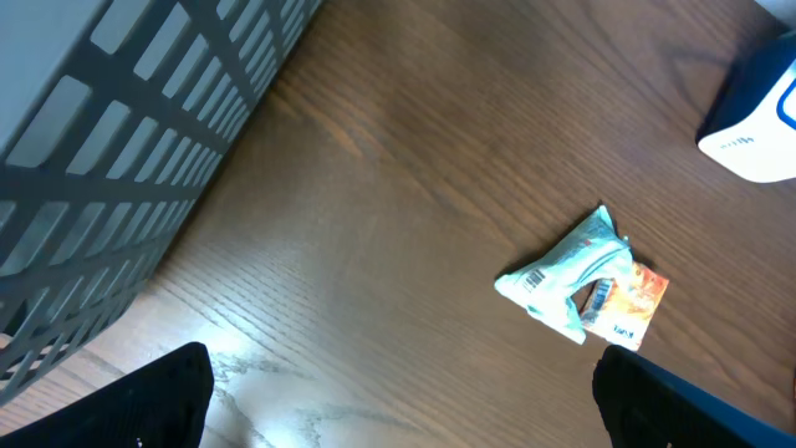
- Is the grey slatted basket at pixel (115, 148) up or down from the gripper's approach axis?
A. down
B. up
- B
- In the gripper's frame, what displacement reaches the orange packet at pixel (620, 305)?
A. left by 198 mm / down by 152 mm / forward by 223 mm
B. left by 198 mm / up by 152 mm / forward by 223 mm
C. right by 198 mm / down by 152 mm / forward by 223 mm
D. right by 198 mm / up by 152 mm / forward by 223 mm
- C
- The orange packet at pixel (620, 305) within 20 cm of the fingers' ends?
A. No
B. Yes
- A
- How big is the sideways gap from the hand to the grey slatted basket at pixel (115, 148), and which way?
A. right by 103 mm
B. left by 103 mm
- B
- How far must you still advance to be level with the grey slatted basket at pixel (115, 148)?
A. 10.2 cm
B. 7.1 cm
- B
